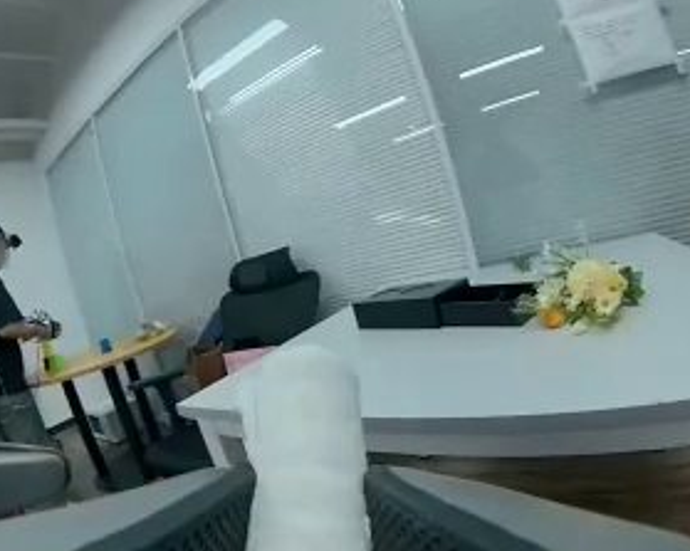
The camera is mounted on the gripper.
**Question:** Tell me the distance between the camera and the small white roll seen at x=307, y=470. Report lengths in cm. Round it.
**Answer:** 10 centimeters

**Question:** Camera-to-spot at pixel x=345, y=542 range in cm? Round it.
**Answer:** 9 centimeters

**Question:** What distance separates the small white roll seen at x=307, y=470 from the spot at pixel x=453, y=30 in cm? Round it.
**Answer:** 155 centimeters

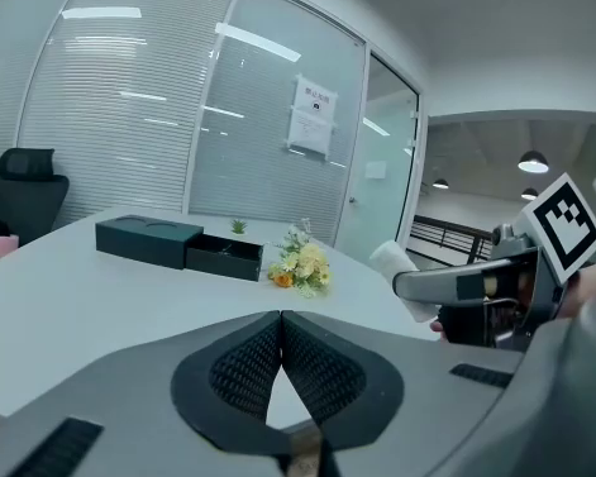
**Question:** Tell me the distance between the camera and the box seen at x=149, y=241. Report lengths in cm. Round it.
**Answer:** 35 centimeters

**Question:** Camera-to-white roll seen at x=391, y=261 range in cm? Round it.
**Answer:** 18 centimeters

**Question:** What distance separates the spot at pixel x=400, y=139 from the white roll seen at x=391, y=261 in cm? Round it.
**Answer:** 222 centimeters

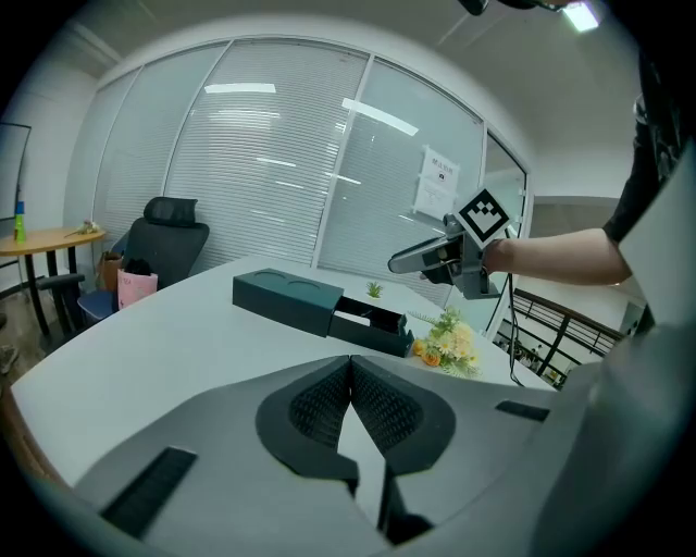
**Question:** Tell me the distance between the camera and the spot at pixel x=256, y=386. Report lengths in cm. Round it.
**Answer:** 6 centimeters

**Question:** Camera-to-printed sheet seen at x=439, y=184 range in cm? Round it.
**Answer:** 100 centimeters

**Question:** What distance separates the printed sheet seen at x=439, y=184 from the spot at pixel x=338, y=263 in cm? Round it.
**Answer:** 93 centimeters

